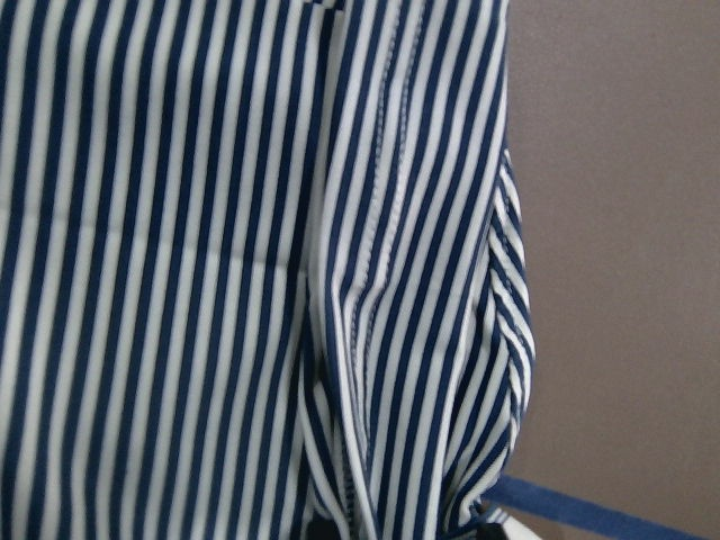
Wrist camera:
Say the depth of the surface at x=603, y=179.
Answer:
17.2cm
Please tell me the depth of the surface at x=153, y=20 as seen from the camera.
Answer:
13.4cm
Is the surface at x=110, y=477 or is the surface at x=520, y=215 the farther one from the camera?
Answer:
the surface at x=520, y=215
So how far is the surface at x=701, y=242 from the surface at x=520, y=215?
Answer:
7.3cm
